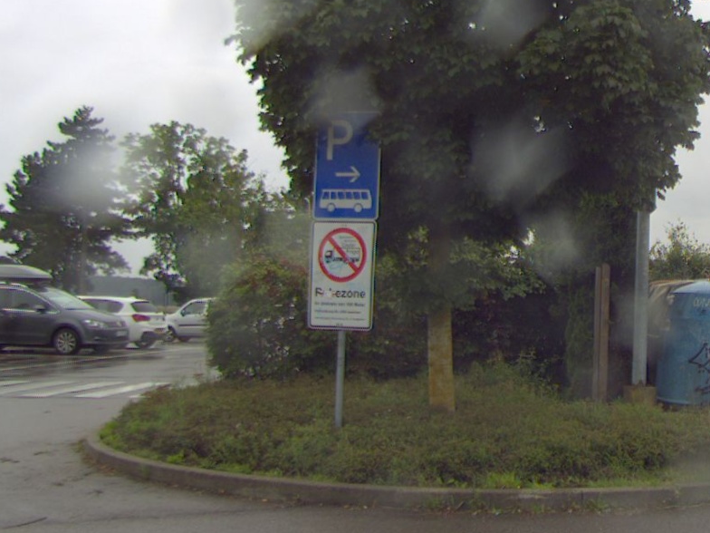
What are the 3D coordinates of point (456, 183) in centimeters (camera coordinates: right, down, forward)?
(89, -70, 777)

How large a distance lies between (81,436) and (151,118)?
62781mm

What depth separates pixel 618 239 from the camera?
1138 cm

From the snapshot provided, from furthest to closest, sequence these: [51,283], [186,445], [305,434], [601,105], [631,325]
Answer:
[51,283] → [631,325] → [186,445] → [305,434] → [601,105]

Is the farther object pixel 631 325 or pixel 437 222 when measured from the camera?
pixel 631 325

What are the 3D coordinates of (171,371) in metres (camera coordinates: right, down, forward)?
(-2.09, 1.19, 11.17)

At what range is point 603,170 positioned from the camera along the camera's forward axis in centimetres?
793

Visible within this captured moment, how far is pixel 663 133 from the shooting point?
6.90 metres

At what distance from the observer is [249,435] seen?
745 cm

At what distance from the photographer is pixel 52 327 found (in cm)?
2395

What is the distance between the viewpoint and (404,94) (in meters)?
7.45

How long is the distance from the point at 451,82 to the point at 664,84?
1711 millimetres

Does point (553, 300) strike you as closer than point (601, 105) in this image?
No

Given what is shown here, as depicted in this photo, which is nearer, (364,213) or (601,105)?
(601,105)

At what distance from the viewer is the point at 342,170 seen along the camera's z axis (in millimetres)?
7855

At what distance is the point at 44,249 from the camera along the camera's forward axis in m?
63.1

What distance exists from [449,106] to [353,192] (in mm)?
1098

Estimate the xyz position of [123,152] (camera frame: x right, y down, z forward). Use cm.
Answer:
(-1618, -781, 6962)

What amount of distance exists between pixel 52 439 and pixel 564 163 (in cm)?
547

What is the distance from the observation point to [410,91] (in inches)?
290

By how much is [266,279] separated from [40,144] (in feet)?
182

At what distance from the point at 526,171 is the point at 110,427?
4738 millimetres

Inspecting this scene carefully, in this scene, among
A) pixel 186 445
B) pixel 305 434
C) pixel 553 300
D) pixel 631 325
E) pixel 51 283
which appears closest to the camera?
pixel 305 434
